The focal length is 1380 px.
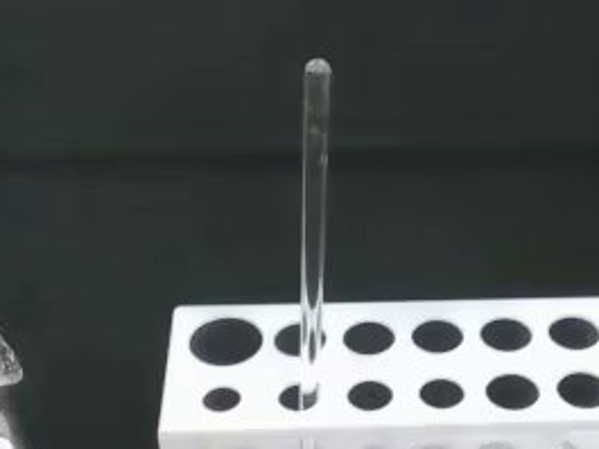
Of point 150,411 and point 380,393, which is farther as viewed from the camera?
point 150,411

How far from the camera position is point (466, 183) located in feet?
2.564

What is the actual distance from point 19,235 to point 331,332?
25.5 centimetres

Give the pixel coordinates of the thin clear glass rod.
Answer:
(308, 278)

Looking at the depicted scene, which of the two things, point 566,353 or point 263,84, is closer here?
point 566,353

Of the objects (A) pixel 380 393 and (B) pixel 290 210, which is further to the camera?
(B) pixel 290 210

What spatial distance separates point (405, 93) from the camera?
850 mm

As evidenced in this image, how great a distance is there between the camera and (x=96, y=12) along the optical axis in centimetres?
93.3

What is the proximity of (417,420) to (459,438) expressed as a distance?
0.75 inches

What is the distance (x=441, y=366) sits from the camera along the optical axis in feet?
1.819

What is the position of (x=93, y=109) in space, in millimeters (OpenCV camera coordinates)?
(-123, -69, 849)

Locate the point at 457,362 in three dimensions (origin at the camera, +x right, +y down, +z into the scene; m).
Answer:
(0.064, 0.056, 0.556)

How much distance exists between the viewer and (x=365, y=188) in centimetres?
78.2

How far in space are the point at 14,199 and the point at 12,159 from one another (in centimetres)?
3.8

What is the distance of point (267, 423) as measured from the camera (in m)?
0.537

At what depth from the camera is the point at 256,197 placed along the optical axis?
2.557ft

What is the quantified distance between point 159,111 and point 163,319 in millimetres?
181

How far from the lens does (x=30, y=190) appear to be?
79.3cm
